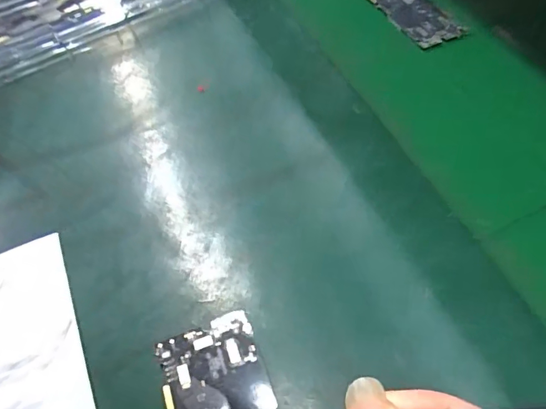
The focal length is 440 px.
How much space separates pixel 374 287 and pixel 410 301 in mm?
20

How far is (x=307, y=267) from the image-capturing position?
0.779 ft

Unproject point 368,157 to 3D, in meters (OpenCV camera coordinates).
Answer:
(0.059, -0.028, 0.266)

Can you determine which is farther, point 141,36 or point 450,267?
point 141,36

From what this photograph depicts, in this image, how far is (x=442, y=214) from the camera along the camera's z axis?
0.237 metres

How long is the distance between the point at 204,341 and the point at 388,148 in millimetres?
153

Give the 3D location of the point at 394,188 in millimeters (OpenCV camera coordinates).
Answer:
(72, -9, 252)

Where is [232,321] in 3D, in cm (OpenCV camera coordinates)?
(-1.9, 5.8, 22.0)

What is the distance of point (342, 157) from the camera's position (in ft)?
0.887

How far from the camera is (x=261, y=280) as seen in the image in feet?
0.792

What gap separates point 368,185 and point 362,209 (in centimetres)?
1.7

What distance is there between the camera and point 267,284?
0.787 ft

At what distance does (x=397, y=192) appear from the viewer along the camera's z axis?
250mm

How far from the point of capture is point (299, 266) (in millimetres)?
239

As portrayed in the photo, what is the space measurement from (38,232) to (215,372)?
134mm

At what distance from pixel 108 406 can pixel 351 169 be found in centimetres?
17.4

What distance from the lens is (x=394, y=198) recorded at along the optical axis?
248 millimetres

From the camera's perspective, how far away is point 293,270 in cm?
23.9

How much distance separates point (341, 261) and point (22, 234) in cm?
17.9
